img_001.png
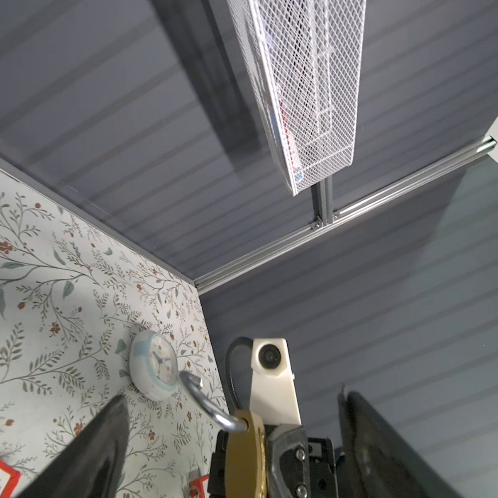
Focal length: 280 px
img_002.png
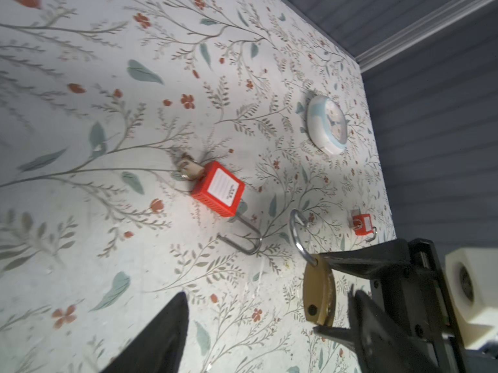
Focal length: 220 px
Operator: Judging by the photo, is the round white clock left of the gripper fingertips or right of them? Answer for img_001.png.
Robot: left
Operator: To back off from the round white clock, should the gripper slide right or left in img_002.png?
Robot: left
